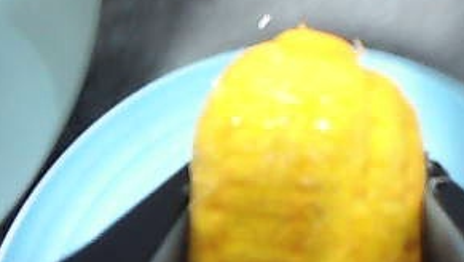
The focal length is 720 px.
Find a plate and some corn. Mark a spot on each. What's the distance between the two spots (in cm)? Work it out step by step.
Plate: at (137, 144), depth ≈ 24.3 cm
Corn: at (306, 158), depth ≈ 10.1 cm
Difference in the image plane ≈ 6.0 cm
Depth difference = 24.3 - 10.1 = 14.2 cm
Distance = √(difference in the image plane² + depth difference²) = √(6.0² + 14.2²) = 15.4 cm
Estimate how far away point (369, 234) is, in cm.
10.2
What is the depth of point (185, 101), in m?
0.24
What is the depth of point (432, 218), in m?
0.11
